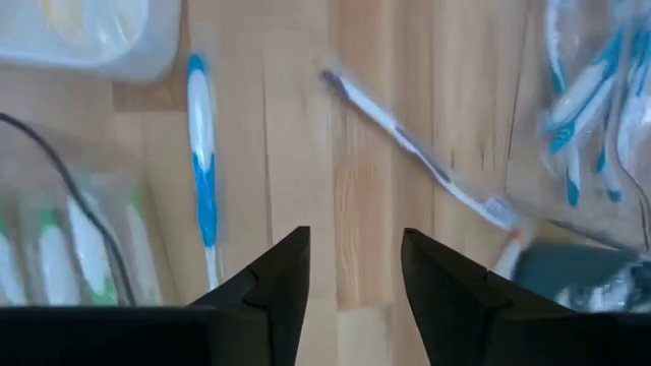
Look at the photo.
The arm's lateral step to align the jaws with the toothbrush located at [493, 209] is 121mm to the right.
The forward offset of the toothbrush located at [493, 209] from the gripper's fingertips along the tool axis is 141mm.
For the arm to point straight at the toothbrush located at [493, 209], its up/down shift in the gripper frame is 54mm down.
